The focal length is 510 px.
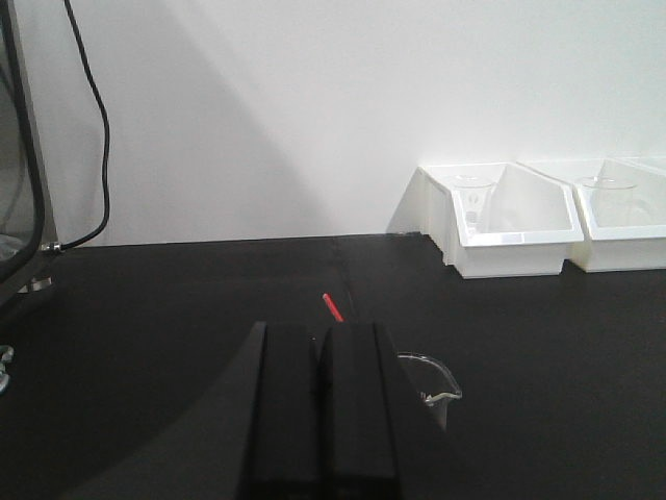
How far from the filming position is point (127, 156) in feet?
2.65

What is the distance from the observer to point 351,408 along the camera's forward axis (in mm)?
84

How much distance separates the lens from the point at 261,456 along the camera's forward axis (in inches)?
3.01

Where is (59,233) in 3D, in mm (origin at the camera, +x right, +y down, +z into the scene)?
(-419, 12, 832)

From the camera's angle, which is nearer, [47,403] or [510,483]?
[510,483]

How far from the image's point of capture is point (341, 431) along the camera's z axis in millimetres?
79

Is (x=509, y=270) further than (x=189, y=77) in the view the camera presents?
No

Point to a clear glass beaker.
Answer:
(433, 380)

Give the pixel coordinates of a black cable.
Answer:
[106, 136]

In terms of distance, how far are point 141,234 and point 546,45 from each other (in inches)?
27.89

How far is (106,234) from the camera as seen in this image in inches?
33.06

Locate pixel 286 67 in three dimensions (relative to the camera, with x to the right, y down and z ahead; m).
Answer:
(-0.051, -0.243, 0.783)

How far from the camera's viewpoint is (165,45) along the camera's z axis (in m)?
0.76

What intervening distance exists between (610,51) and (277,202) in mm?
575

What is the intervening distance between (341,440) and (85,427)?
1.327 ft

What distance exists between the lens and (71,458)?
37.9cm

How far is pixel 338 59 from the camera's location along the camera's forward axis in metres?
0.78

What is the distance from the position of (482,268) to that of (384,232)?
0.761ft

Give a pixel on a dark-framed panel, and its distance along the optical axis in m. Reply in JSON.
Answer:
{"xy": [16, 156], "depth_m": 0.625}

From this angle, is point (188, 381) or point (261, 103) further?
point (261, 103)
